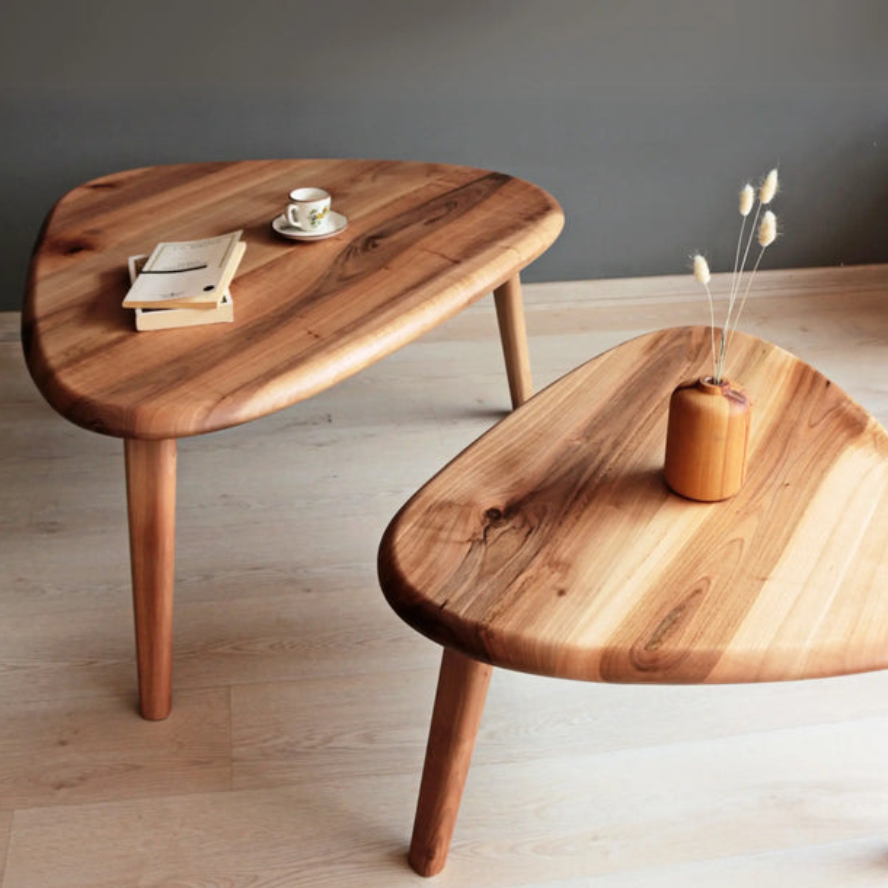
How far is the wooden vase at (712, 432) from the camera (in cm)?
125.0
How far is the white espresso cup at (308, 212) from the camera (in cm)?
178.8
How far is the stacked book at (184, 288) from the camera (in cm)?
157.7
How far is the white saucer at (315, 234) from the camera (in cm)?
179.1
